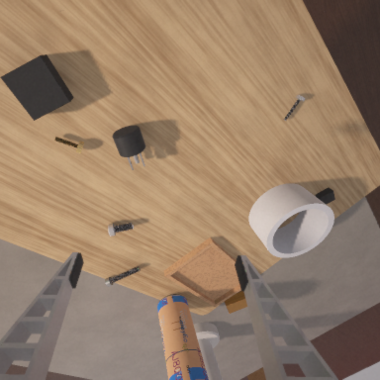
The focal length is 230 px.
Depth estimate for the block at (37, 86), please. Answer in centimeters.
18 centimeters
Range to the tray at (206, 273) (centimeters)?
39 centimeters
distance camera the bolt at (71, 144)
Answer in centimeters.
22 centimeters
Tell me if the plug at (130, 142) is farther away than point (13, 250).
no
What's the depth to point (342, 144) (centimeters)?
32 centimeters
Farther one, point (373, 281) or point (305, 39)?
point (373, 281)
